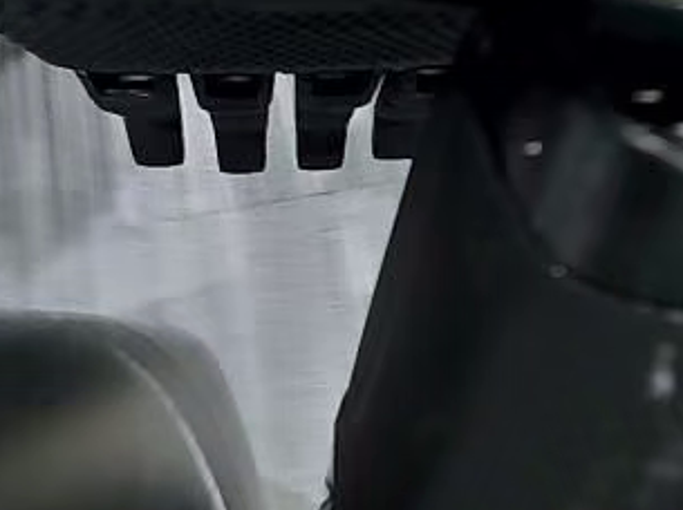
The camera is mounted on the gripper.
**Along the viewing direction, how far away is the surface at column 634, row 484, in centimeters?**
About 5.5 centimeters.

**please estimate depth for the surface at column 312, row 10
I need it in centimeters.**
I'd say 6.2 centimeters.

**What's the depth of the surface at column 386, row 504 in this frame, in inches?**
Roughly 2.6 inches.

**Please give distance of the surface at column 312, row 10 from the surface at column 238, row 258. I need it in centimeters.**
I'd say 59.9 centimeters.

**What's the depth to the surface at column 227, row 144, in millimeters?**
149 millimeters or so.

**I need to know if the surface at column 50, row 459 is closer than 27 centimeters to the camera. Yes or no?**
Yes

